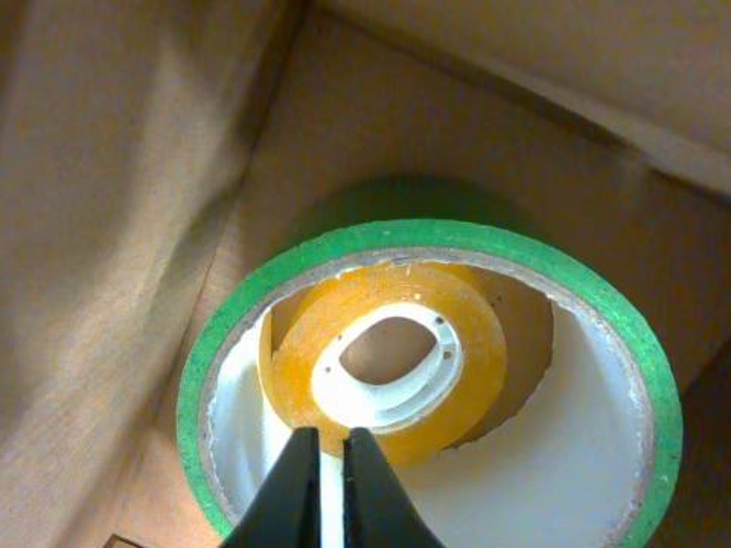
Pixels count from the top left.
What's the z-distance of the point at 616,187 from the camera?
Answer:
12.0 cm.
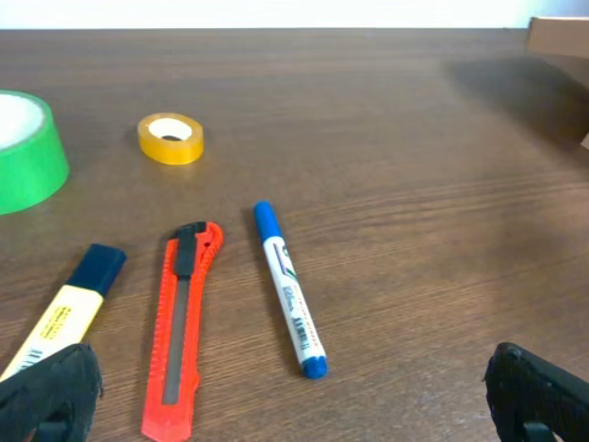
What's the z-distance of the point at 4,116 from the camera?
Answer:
31.5 cm.
